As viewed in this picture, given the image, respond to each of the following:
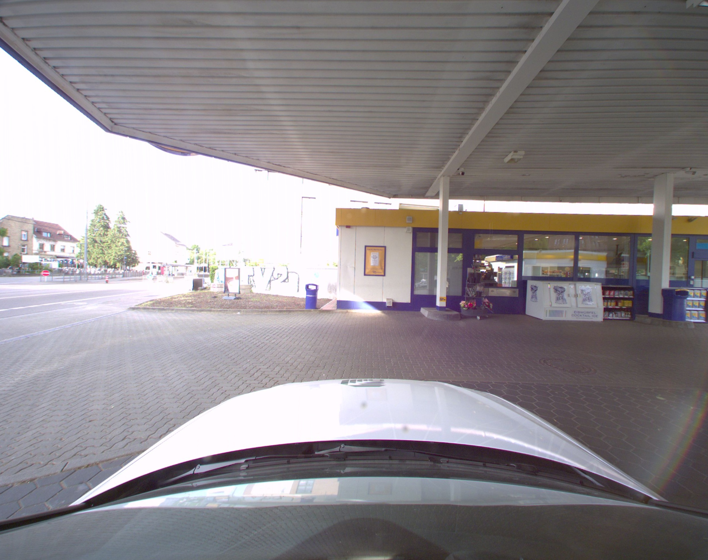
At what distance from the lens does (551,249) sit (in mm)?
14051

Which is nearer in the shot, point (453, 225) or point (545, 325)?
point (545, 325)

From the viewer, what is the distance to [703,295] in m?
8.53

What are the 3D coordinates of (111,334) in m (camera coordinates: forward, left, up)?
(6.84, 6.40, -1.43)

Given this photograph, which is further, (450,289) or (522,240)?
(522,240)

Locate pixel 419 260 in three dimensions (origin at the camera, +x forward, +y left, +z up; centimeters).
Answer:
(939, -217, 61)

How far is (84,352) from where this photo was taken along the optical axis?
214 inches

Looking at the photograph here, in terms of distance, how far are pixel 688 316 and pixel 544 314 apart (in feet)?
16.0

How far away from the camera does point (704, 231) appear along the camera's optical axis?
888 cm

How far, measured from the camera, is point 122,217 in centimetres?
6476

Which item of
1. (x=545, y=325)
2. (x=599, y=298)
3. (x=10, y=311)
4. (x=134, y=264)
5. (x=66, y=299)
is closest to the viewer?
(x=545, y=325)

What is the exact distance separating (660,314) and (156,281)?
44466 mm

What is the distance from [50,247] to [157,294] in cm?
7688

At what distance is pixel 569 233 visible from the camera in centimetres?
915

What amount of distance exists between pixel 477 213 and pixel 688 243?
23.6 feet

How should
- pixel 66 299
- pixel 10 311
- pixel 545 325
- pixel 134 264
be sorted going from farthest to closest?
pixel 134 264
pixel 66 299
pixel 10 311
pixel 545 325

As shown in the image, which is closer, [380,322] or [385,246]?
[380,322]

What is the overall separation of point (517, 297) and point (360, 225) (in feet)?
19.6

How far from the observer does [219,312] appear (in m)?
9.74

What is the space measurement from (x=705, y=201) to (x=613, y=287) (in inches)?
240

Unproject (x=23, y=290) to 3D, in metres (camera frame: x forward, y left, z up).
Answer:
(19.28, 24.41, -0.85)

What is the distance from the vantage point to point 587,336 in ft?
21.0

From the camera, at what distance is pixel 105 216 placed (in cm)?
6506
